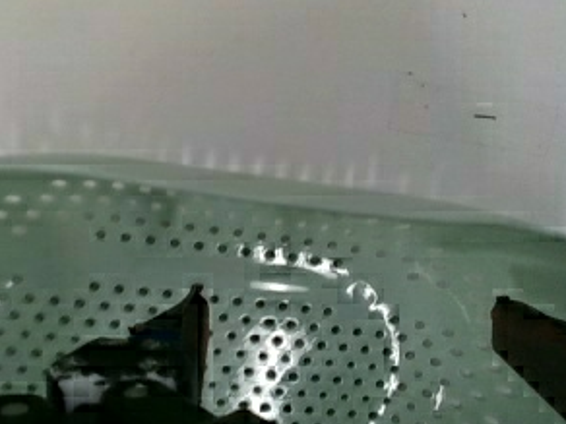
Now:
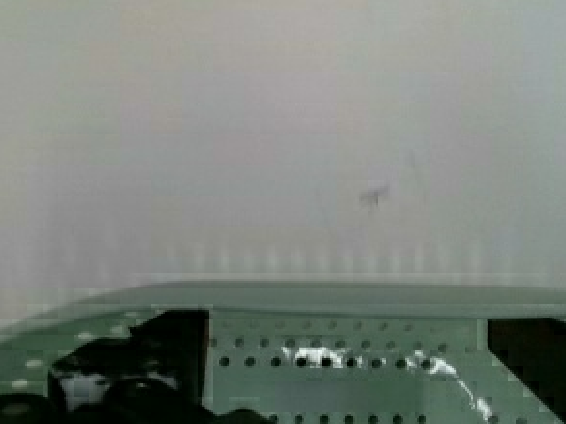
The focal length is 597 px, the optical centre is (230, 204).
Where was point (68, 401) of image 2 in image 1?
on the gripper
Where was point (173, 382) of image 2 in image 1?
on the gripper
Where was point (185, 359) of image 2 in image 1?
on the gripper
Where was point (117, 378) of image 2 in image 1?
on the gripper
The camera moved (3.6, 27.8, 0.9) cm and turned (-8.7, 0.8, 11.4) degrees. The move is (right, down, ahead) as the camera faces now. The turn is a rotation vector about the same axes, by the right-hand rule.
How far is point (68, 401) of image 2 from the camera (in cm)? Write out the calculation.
Same point in image 1: it moves with the camera, so can't triangulate
Depth ≈ 10.8 cm
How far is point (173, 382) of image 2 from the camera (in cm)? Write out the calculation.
Same point in image 1: it moves with the camera, so can't triangulate
Depth ≈ 11.2 cm
